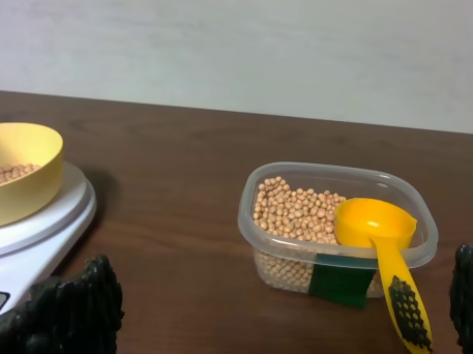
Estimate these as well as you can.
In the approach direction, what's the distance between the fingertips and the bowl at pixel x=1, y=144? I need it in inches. 9.2
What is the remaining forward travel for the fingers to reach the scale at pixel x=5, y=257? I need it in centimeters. 14.3
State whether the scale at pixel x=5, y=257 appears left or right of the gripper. left
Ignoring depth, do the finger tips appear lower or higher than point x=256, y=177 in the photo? lower
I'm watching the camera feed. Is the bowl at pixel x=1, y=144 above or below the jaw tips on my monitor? above
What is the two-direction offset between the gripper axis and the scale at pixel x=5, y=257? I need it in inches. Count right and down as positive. [-8.7, 4.2]
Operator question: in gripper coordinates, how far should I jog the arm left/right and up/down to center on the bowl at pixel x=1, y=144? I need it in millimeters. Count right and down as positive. [-273, 42]
